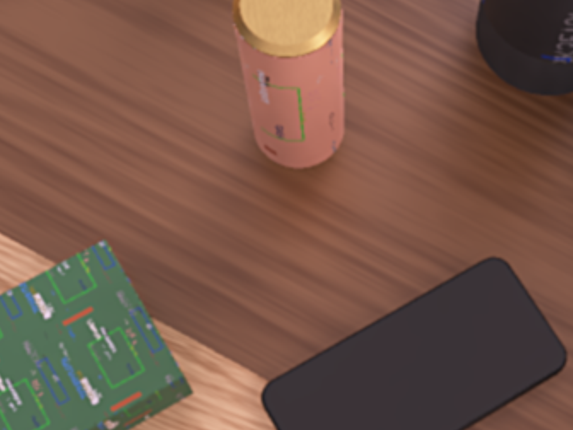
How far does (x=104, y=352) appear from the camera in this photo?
2.008 feet

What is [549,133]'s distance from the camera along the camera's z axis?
2.258ft

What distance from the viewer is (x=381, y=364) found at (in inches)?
24.82

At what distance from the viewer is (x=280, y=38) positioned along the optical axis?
56.7 cm

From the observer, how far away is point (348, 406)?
2.041 ft

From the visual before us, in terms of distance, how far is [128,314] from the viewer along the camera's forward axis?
0.619 meters

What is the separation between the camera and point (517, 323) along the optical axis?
635 millimetres
